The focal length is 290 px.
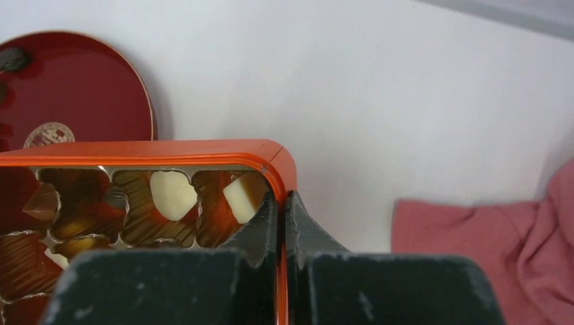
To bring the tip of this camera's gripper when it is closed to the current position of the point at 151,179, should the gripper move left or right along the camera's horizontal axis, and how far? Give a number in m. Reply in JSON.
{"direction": "left", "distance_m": 0.075}

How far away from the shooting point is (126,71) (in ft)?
1.20

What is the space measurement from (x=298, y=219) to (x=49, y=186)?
156 mm

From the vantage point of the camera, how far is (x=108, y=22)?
15.78 inches

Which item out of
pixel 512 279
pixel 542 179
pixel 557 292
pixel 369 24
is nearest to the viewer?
pixel 557 292

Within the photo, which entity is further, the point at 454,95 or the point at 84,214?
the point at 454,95

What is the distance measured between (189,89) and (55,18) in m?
0.23

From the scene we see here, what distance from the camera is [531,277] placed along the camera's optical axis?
0.872 feet

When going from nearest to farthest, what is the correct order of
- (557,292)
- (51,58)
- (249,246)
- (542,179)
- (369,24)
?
(249,246)
(557,292)
(542,179)
(369,24)
(51,58)

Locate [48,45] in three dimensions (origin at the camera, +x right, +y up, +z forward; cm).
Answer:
(-31.4, 15.6, 38.4)

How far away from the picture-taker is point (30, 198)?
0.17 meters

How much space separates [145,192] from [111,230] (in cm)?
3.4

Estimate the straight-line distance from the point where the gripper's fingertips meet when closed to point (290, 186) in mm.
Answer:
7

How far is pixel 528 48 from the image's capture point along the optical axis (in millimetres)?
343

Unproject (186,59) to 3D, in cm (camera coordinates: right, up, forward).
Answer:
(-12.8, 13.4, 37.8)

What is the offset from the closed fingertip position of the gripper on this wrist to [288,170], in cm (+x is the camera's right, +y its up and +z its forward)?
(0.3, 1.3, 0.6)

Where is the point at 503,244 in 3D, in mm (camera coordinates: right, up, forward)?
(220, -82, 292)

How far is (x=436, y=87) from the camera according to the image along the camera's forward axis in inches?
13.41

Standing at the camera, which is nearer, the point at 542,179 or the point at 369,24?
the point at 542,179

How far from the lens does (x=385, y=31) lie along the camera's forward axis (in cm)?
36.1

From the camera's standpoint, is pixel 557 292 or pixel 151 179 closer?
pixel 151 179

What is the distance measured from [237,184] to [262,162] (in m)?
0.03

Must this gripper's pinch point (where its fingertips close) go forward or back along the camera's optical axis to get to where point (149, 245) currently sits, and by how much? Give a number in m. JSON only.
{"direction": "forward", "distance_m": 0.019}

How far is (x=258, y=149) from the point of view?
146mm

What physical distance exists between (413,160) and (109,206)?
29.3 cm

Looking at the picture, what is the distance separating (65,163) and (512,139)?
402 mm

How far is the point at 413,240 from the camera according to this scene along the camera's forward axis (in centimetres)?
30.8
